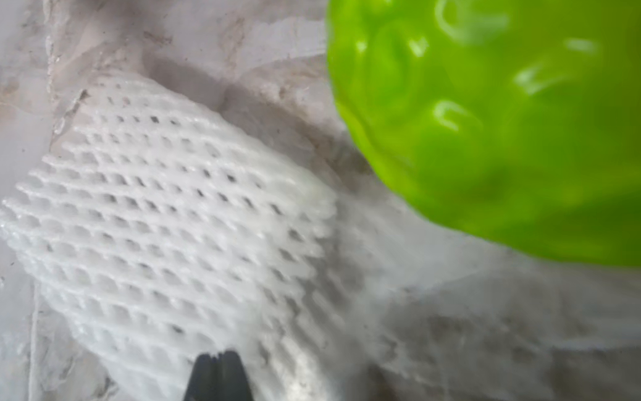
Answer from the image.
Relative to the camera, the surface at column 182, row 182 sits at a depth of 12.1 centimeters.
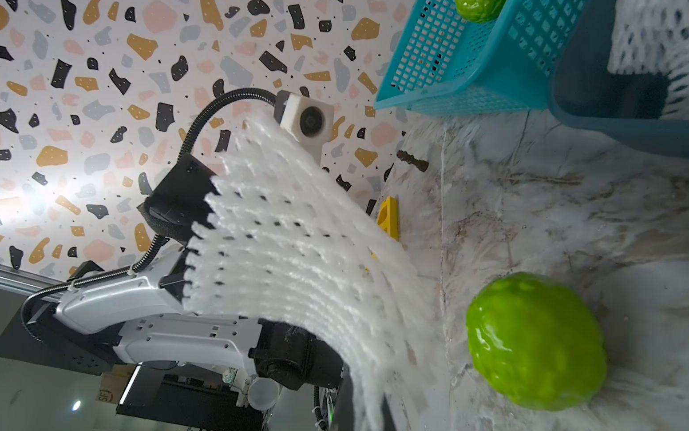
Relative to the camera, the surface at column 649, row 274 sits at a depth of 16.2 centimeters.
